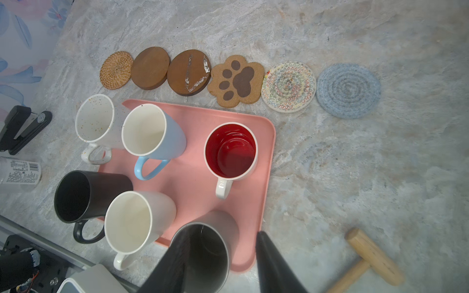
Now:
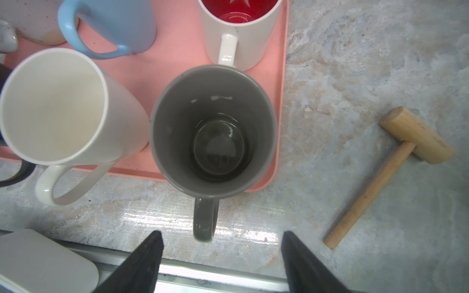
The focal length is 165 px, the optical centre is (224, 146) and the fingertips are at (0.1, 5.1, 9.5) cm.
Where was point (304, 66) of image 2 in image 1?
[286, 179]
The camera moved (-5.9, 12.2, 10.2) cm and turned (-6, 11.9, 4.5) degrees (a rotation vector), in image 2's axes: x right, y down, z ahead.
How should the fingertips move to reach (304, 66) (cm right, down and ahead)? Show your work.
Same point in image 1: (286, 179)
Lens distortion: small, but non-square pixels can throw off triangulation
Depth by eye ≈ 23.2 cm
Right of the camera ≈ 11.3 cm
Down from the camera ≈ -10.6 cm
Offset = (right, down, depth) − fingertips = (11.3, -10.6, 23.2) − (0.1, 5.1, 9.5) = (11.2, -15.7, 13.7) cm
Would closing now pinch that exact spot? no
